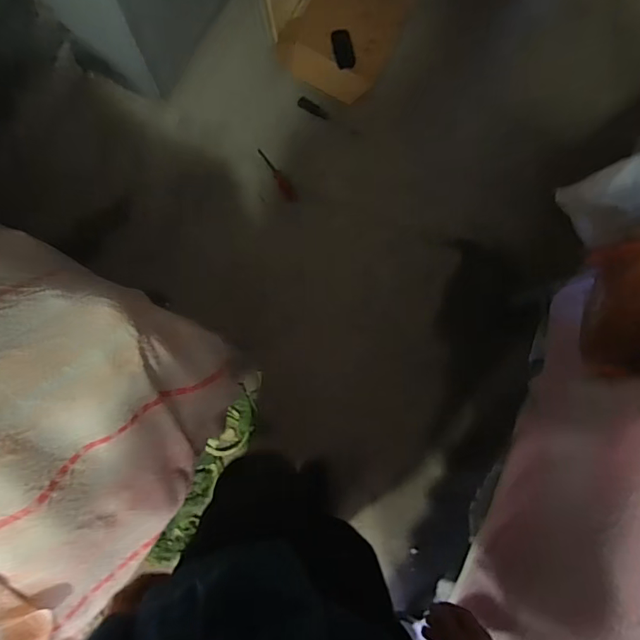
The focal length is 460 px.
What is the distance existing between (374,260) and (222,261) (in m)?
0.459

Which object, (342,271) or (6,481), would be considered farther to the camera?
(342,271)

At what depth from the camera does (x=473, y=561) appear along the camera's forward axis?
0.815 metres

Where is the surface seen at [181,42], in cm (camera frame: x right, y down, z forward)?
(-36.8, -74.1, 122.1)

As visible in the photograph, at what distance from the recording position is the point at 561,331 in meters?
0.866

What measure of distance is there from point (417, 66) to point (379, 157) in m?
0.275

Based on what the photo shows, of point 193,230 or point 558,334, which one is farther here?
point 193,230

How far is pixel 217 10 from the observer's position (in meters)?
1.289

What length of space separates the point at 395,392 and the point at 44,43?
1337mm

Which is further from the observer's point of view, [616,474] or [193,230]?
[193,230]

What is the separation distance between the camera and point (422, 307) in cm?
140.3

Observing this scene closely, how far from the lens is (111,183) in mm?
1291

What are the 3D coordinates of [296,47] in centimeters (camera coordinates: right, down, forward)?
(-6.7, -79.7, 133.8)

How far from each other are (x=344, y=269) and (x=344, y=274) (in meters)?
0.015

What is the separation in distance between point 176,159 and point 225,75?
279 mm

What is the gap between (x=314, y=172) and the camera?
1.375 metres

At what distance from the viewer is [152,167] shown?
1321mm

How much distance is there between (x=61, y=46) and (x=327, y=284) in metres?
0.948

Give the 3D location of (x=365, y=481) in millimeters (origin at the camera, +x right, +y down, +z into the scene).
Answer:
(131, 468, 1326)

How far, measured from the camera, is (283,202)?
1383 mm

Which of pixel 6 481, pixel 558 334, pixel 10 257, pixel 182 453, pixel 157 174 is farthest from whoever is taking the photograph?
pixel 157 174

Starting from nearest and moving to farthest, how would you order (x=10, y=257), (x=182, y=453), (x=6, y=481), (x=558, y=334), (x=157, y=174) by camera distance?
(x=6, y=481) < (x=10, y=257) < (x=182, y=453) < (x=558, y=334) < (x=157, y=174)

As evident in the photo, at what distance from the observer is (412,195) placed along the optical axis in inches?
53.79
